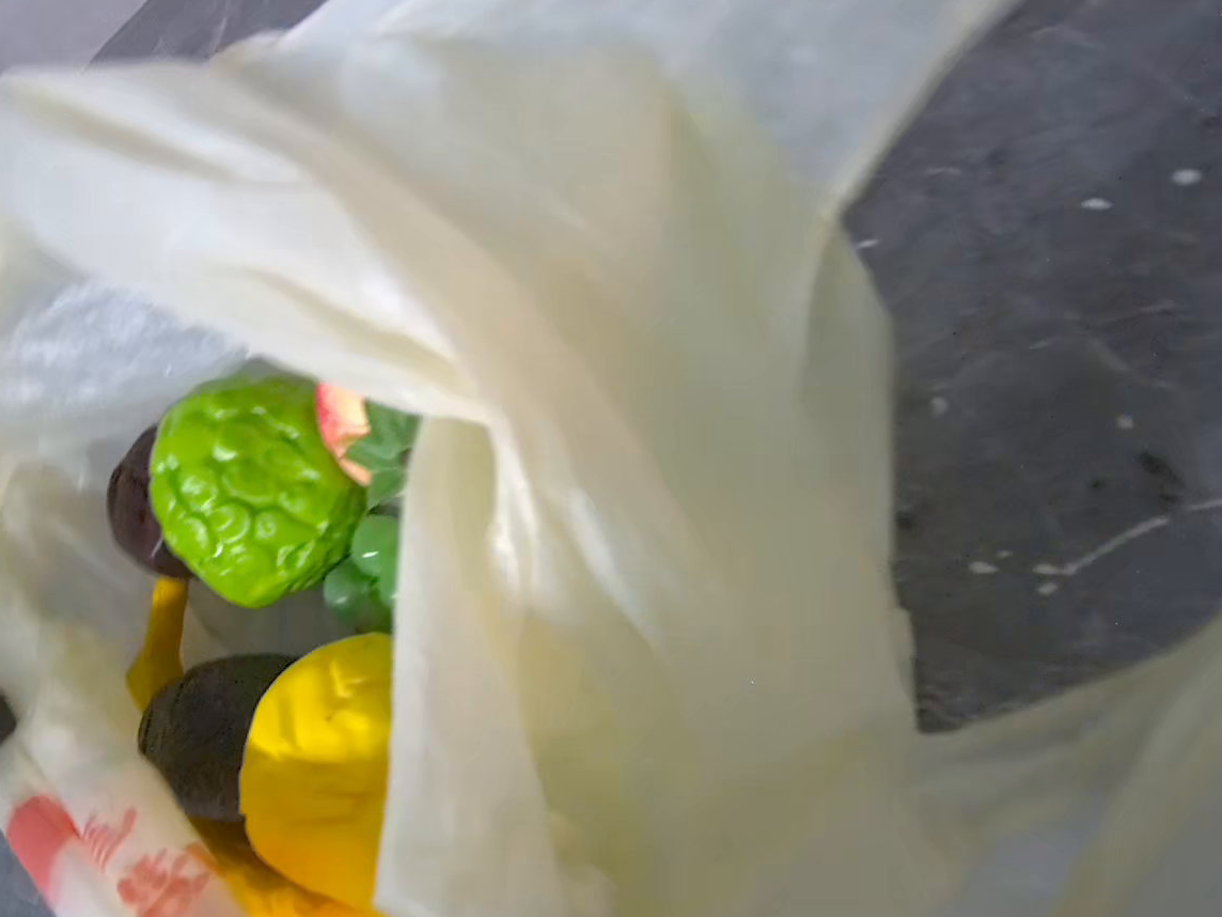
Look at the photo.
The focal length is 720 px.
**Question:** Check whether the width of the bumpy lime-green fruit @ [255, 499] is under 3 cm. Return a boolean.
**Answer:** false

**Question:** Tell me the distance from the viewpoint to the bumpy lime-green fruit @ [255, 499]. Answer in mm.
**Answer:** 214 mm

